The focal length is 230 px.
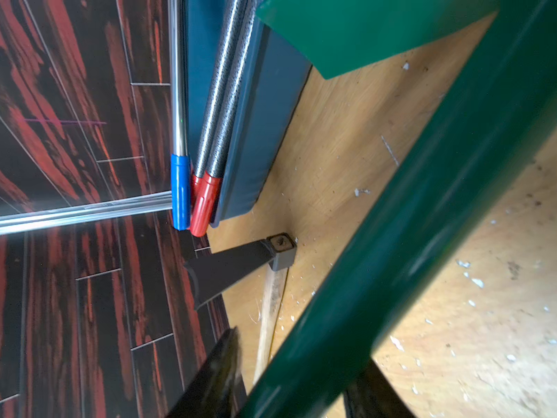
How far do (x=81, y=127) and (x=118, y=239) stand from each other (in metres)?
0.398

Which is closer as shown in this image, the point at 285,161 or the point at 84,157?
the point at 285,161

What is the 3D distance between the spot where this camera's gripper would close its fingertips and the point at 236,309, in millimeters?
566

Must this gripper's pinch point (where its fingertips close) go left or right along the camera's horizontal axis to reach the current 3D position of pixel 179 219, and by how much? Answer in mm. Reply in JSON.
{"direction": "left", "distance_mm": 154}

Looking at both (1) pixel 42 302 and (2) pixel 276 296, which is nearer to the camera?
(2) pixel 276 296

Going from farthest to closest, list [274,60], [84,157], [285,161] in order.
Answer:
[84,157] → [285,161] → [274,60]

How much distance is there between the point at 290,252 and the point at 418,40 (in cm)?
22.2

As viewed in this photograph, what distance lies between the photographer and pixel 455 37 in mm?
117

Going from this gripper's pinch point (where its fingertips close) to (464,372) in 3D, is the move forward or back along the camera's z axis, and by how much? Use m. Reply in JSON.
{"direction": "forward", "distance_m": 0.044}

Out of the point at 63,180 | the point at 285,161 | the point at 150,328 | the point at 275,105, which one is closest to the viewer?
the point at 275,105

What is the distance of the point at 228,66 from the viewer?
265mm

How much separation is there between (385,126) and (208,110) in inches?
8.75

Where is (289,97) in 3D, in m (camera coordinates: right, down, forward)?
(0.011, -0.100, 0.223)

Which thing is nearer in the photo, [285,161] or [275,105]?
[275,105]

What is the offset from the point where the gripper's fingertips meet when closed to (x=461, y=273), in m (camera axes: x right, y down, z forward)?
(0.102, -0.015, 0.036)

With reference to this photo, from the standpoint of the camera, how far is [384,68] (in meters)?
0.153

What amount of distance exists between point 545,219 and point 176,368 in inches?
34.05

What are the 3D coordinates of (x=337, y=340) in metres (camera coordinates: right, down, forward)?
(0.017, 0.034, 0.066)

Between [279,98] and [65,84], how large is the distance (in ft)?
1.593

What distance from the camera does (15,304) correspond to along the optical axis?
655mm

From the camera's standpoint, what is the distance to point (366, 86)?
0.549ft

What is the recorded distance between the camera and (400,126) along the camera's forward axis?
15.1 centimetres

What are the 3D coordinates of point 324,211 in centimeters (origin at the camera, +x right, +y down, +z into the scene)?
(4.7, 0.3, 23.2)

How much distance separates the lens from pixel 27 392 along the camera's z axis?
59.7 centimetres

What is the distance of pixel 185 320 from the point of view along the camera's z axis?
0.769 meters

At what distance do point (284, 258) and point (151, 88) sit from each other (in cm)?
48.2

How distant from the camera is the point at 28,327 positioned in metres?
0.645
